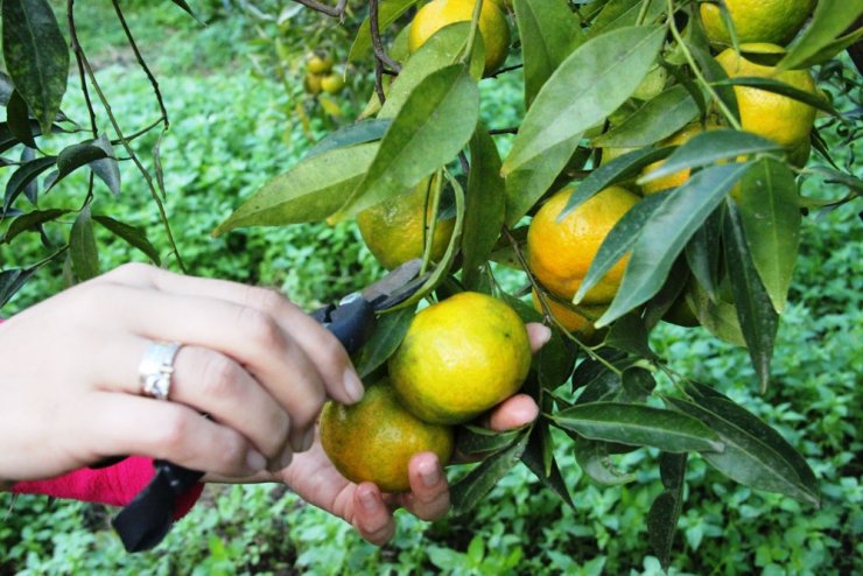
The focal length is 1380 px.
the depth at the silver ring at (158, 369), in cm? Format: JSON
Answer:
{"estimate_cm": 55.0}
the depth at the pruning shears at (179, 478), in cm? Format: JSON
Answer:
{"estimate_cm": 56.9}
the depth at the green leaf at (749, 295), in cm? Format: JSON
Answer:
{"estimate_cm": 58.5}
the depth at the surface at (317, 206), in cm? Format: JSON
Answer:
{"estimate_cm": 63.7}
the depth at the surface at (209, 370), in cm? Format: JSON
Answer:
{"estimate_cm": 55.4}
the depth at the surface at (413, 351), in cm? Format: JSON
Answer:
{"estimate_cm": 66.2}
